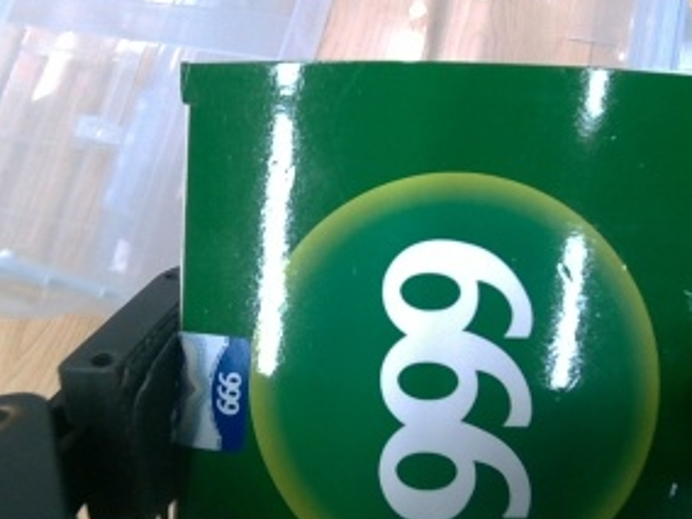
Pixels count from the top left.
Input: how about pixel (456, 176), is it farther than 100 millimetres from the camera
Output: Nope.
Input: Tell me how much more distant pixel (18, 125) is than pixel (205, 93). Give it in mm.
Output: 271 millimetres.
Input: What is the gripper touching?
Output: a green box
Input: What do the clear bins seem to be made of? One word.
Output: Plastic
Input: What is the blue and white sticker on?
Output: The blue and white sticker is on the green box, near its left edge.
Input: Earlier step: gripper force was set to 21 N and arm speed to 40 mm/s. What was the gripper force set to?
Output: The gripper force was set to 21 N.
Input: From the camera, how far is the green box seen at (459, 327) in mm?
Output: 70 millimetres.
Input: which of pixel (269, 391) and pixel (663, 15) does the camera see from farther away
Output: Pixel (663, 15).
